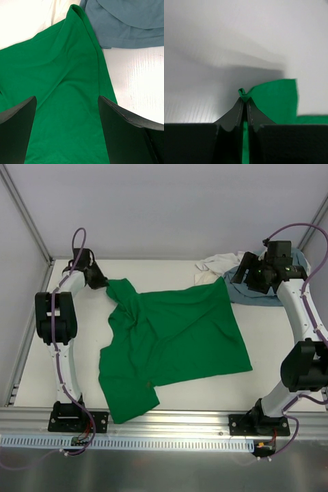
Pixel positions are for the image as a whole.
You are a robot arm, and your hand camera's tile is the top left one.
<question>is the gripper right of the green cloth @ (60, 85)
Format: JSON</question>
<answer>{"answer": true}</answer>
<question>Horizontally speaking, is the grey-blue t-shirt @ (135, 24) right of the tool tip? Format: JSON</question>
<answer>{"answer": true}</answer>
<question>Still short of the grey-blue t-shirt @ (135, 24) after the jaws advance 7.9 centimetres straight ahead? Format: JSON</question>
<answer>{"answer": true}</answer>
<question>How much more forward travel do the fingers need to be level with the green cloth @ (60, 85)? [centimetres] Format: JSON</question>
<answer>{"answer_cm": 15.5}</answer>
